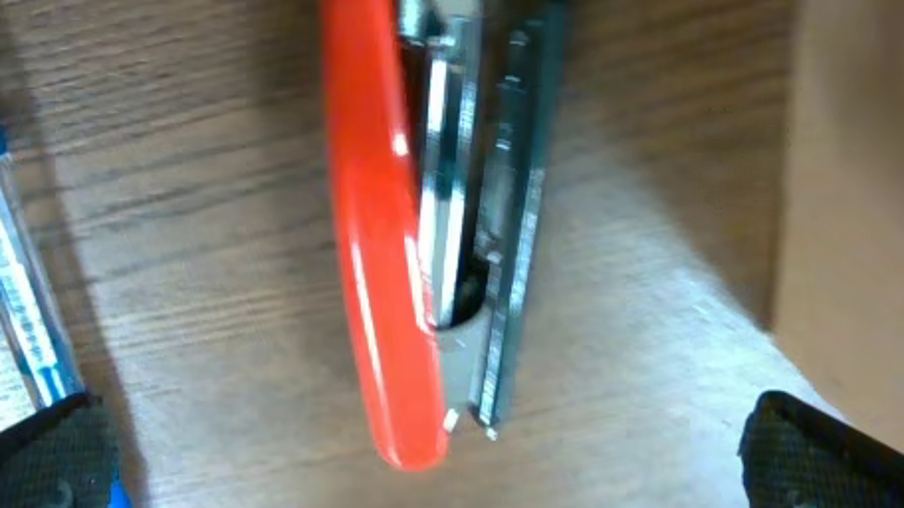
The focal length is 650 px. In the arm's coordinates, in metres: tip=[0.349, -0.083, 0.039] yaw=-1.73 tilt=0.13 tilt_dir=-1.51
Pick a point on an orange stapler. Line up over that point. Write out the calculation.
Orange stapler: at (439, 165)
Going straight down, the gripper lands at: (412, 306)
Error right in the image ≈ 0.006 m
Error up in the image ≈ 0.027 m
Image right, in the arm's axes = (cos(yaw), sin(yaw)) = (cos(-1.73), sin(-1.73)) = (-0.159, -0.987)
Image up, in the arm's axes = (-sin(yaw), cos(yaw)) = (0.987, -0.159)
Move = error right × image right + error up × image up = 0.006 × (-0.159, -0.987) + 0.027 × (0.987, -0.159) = (0.026, -0.010) m
Goal = tip + move = (0.349, -0.083) + (0.026, -0.010) = (0.375, -0.093) m
Length of the move = √(0.026² + (-0.010)²) = 0.028 m
Already lined up (within 0.02 m)? 0.028 ≥ 0.02, so no
